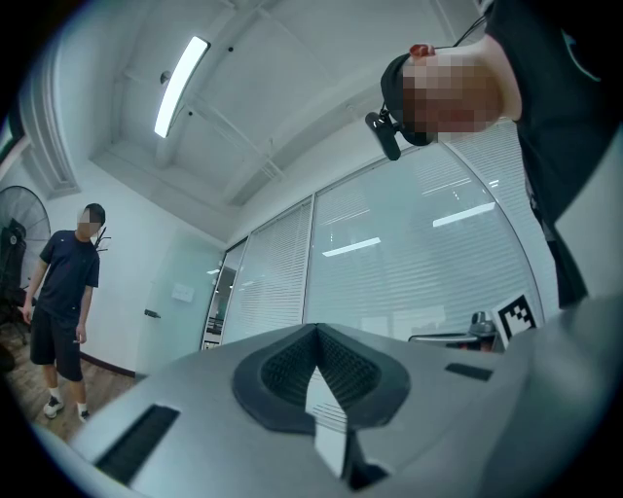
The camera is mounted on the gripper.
From the viewpoint of this photo, the surface at x=211, y=159 is 1.92 m away.
In this photo, of the surface at x=411, y=335 and the surface at x=201, y=267, the more distant one is the surface at x=201, y=267.
The distance between the lens and the surface at x=263, y=175 is 2.25 m.
The nearer to the camera, of the surface at x=306, y=216 and the surface at x=230, y=187, is the surface at x=306, y=216.
The camera sees the surface at x=230, y=241 at a depth of 2.28 m.
